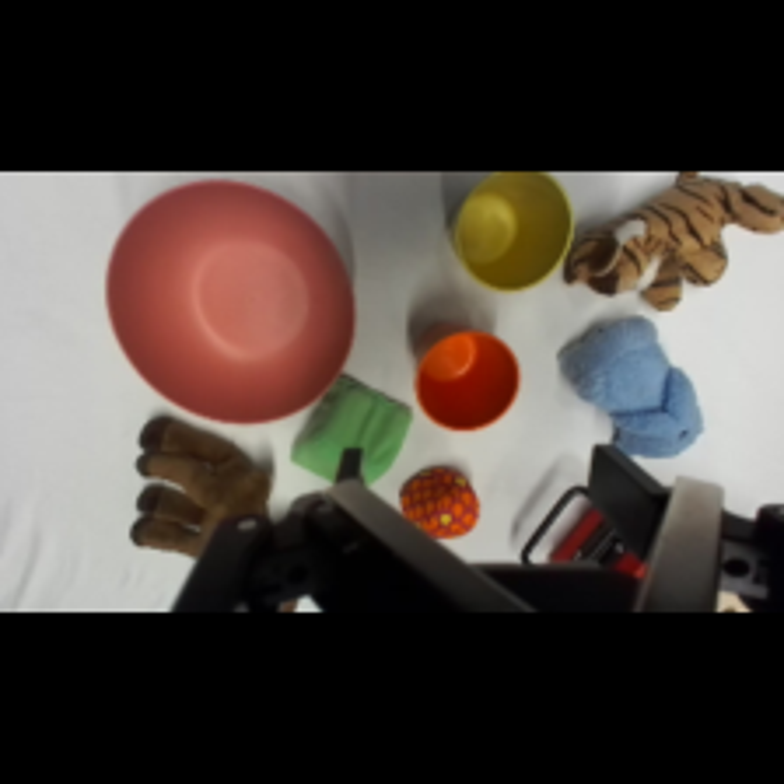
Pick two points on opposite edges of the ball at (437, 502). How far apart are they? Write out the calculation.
True span: about 7.5 cm
Opposite edges: (400, 502), (477, 502)
Span in the image = 477 - 400 = 77 px
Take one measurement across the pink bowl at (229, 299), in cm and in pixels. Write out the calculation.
True span: about 17.2 cm
Opposite edges: (110, 301), (351, 301)
Span in the image = 351 - 110 = 241 px
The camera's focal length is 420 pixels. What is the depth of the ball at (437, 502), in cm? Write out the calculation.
Depth = focal length * true span / span in the image = 420 * 7.5 / 77 = 40.9 cm
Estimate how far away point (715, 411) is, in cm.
43.3
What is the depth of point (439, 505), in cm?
39.1
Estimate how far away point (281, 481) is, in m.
0.428
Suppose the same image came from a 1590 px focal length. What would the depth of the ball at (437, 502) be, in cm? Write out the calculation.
Depth = focal length * true span / span in the image = 1590 * 7.5 / 77 = 154.9 cm
